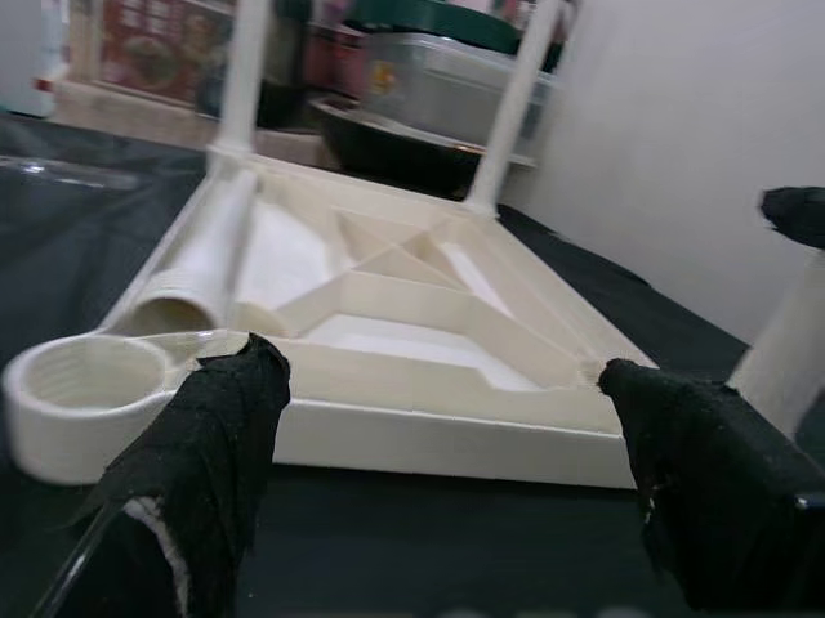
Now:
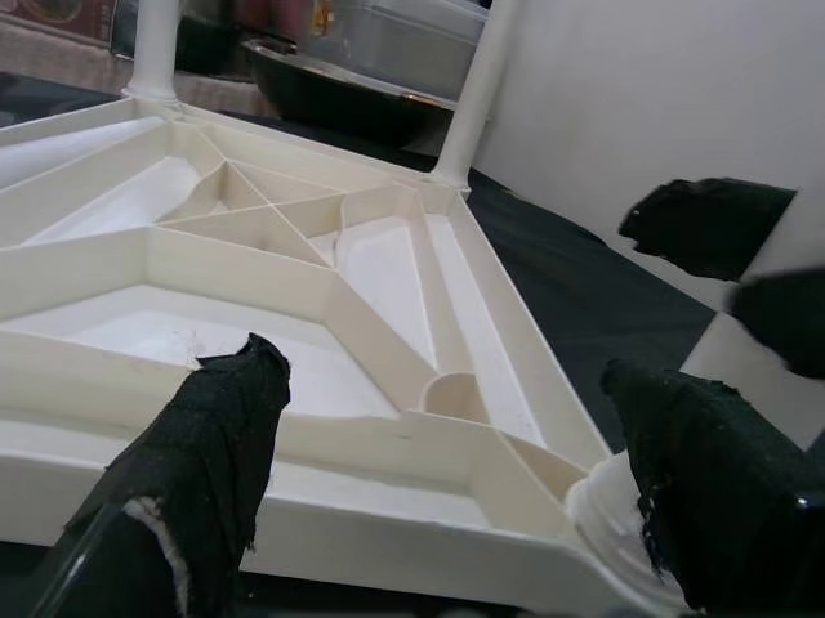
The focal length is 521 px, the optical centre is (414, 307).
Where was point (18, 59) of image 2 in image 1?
[119, 121]
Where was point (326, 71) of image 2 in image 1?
[386, 126]
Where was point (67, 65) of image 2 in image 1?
[158, 124]
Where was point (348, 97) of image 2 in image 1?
[406, 149]
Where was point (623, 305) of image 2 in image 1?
[665, 338]
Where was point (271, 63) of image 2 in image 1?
[337, 120]
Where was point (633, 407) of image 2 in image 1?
on the gripper
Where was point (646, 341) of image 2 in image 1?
[688, 371]
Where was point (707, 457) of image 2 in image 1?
on the gripper
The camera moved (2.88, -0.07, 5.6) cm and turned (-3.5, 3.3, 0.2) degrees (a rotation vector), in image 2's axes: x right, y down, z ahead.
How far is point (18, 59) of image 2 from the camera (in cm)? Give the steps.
Match in image 1: (119, 121)
Lens distortion: small
Corrected for the turn = (119, 121) rotated by (3.5, -3.3, -0.2) degrees = (69, 78)
Parallax in x = 69 - 18 = 51 px
Pixels from centre = 69 - 414 = -345 px
Depth = (focal length * move right - pixels from centre * move ahead) / parallax = (521 * 2.88 - (-345) * 5.6) / 51 = (1500.48 - (-1932)) / 51 = 3432.48 / 51 = 67.3 cm
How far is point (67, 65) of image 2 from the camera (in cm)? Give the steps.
Match in image 1: (158, 124)
Lens distortion: small
Corrected for the turn = (158, 124) rotated by (3.5, -3.3, -0.2) degrees = (112, 82)
Parallax in x = 112 - 67 = 45 px
Pixels from centre = 112 - 414 = -302 px
Depth = (focal length * move right - pixels from centre * move ahead) / parallax = (521 * 2.88 - (-302) * 5.6) / 45 = (1500.48 - (-1691.2)) / 45 = 3191.68 / 45 = 70.9 cm
